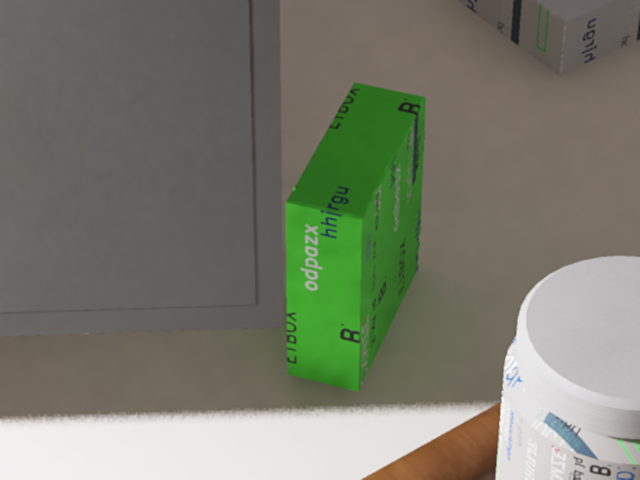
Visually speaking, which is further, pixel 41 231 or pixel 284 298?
pixel 284 298

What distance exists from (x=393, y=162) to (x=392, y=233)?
3.4cm

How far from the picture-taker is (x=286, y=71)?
0.96 meters

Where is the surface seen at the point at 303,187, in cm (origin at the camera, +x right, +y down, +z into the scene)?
(-0.6, -1.8, 77.0)

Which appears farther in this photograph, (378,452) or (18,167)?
(378,452)

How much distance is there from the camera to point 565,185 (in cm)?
90.4

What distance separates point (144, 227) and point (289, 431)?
0.13 meters

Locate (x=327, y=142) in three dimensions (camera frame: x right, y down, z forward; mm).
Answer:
(3, -35, 789)

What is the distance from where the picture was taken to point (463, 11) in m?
1.00

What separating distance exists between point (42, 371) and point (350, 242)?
13.4cm

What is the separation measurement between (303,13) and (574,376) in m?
0.42

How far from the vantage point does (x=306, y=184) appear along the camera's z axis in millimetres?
771

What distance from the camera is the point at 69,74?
2.146ft

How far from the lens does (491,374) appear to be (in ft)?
2.69

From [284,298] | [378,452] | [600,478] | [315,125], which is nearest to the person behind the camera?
[600,478]

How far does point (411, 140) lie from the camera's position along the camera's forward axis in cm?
80.3

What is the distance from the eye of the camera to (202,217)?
2.271 ft
